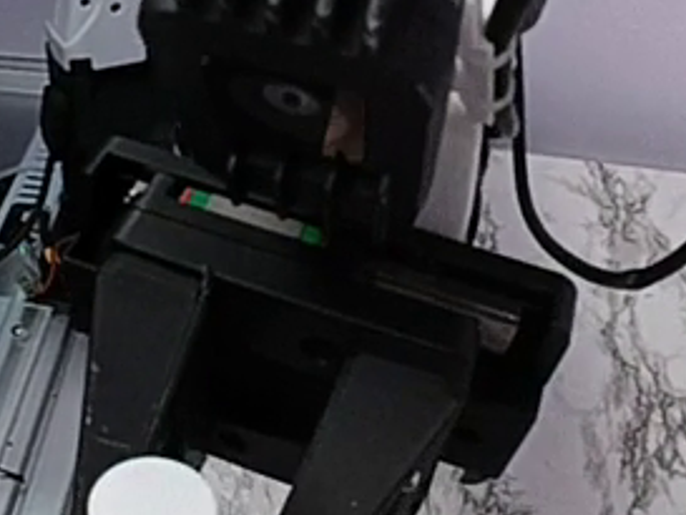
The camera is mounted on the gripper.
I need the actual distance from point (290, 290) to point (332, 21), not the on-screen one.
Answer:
71 millimetres
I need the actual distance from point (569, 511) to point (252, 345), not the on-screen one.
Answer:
378 millimetres
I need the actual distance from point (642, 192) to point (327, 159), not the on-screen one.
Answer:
673 millimetres
